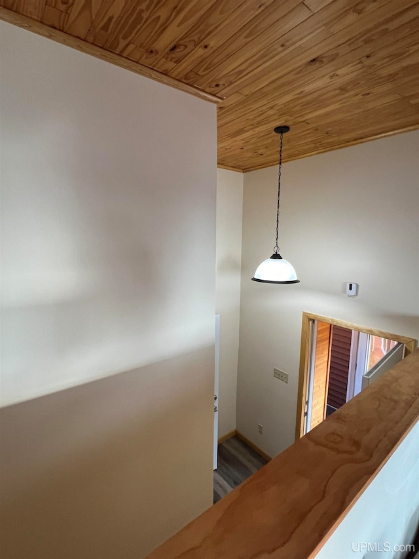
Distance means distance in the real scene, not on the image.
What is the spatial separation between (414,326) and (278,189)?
182 cm

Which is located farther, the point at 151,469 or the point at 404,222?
the point at 404,222

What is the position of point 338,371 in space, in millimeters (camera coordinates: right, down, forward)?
(2225, 1596, 4848)

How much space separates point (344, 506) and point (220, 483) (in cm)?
326

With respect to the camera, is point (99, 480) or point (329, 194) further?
point (329, 194)

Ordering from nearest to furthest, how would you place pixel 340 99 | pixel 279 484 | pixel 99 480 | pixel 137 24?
pixel 279 484, pixel 137 24, pixel 99 480, pixel 340 99

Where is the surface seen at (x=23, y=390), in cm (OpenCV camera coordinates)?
(-73, 44, 110)

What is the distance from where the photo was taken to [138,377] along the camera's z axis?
1406 mm

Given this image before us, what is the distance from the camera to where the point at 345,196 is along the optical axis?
2.50 m

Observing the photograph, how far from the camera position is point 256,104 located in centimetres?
171

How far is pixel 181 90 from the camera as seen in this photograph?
4.74ft

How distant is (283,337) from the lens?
10.4 ft

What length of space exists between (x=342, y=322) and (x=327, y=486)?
2.17 meters

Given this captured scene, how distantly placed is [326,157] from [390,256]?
3.57 ft

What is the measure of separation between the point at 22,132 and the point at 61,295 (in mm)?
624

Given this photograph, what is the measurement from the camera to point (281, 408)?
10.7 ft

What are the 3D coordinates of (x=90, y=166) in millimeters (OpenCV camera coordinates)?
(-503, -477, 1187)

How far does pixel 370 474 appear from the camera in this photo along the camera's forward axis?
2.21 feet

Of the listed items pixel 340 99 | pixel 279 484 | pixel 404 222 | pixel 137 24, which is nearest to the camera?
pixel 279 484

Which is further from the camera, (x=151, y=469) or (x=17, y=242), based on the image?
(x=151, y=469)

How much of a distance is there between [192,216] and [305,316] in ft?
6.20

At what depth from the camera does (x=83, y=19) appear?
103 centimetres

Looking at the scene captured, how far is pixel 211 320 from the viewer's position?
169 centimetres
